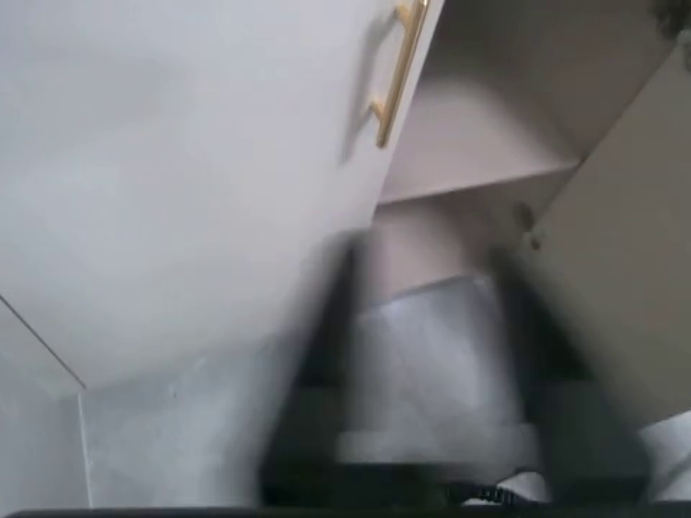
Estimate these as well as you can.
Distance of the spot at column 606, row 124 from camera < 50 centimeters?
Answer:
Nope
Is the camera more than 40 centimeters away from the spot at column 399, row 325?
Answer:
Yep
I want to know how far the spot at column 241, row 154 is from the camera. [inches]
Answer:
16.9 inches
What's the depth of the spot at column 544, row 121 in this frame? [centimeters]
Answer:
73.5 centimeters
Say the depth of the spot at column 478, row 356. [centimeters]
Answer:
95.9 centimeters
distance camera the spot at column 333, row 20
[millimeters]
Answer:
347 millimeters
